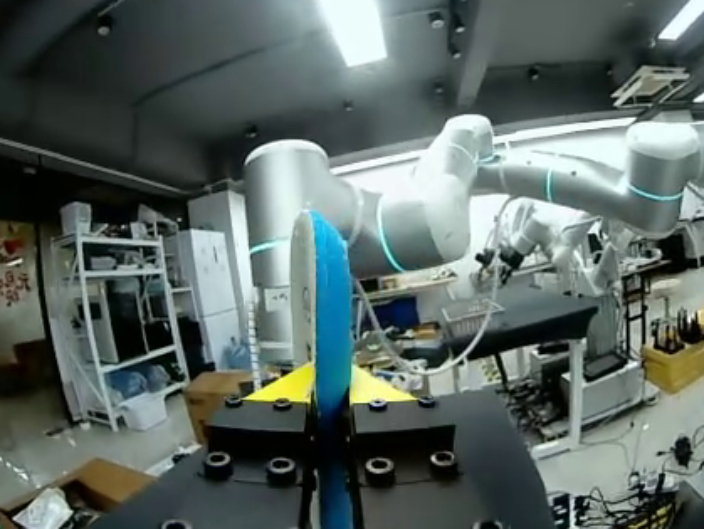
Question: Is the point at (120, 385) more distant from the camera than 2 metres? Write 1 for yes and 0 for no.
Answer: 1

Question: What is the distance between the camera and the point at (441, 111), in m? Round it.
Answer: Around 4.5 metres.

Question: Estimate, in the real 3D scene, the distance from the point at (204, 202) to the point at (441, 111). I need it in m. Round it.
Answer: Around 3.7 metres.

Question: Say whether the point at (140, 229) is located less than 2 metres from the camera that shot this. Write 1 for yes and 0 for no.
Answer: 0

Question: Depth to the point at (204, 202), please. I need it in m. Round it.
Answer: Around 5.0 metres.

Question: Would the point at (432, 39) be farther from the viewpoint than the point at (192, 358)? Write 1 for yes and 0 for no.
Answer: 0

Question: How far into the scene is the point at (177, 173), counting from the camera, in m? Round it.
Answer: Around 4.2 metres.

Question: How far do you reckon the point at (192, 358) is from the point at (177, 173), in m? Round it.
Answer: Around 2.4 metres.

